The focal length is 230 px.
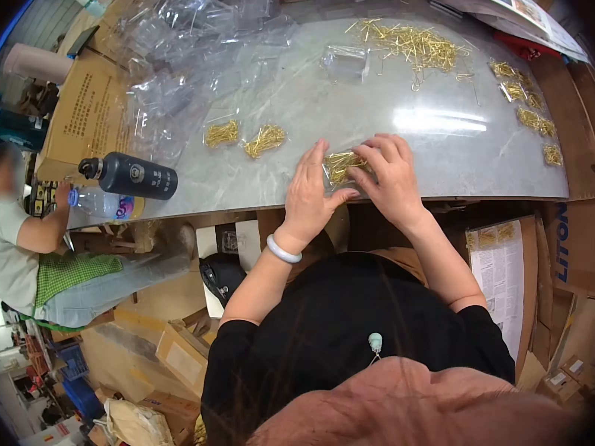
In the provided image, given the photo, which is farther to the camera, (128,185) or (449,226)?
(449,226)

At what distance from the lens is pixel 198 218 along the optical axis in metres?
1.19

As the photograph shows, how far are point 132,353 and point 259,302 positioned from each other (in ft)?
6.00

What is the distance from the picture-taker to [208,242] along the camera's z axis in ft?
2.36

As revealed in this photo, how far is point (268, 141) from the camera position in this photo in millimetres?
379

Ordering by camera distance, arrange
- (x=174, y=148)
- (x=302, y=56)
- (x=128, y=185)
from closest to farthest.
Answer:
1. (x=128, y=185)
2. (x=302, y=56)
3. (x=174, y=148)

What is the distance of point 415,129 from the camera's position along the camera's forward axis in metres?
0.34

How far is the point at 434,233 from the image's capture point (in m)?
0.30

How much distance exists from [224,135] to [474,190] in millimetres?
470

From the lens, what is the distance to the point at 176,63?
401mm

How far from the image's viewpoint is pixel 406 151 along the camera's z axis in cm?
29.4

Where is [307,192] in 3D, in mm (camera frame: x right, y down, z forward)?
(14, -43, 319)

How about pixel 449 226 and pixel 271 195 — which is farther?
pixel 449 226

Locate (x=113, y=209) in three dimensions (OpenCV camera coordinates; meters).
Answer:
(-0.411, -0.033, 0.387)

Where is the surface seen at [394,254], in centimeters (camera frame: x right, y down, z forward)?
(21.2, 6.9, 46.6)

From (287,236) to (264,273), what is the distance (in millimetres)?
67

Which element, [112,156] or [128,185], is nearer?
[112,156]

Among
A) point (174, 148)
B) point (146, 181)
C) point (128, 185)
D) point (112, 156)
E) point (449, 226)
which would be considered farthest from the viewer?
point (449, 226)

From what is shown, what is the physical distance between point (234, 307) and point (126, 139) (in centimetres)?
44.3

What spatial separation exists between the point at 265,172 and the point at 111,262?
0.71 meters

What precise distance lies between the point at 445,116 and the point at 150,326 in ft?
6.28

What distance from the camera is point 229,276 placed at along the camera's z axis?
62.0cm

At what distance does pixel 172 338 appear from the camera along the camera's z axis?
2.419ft
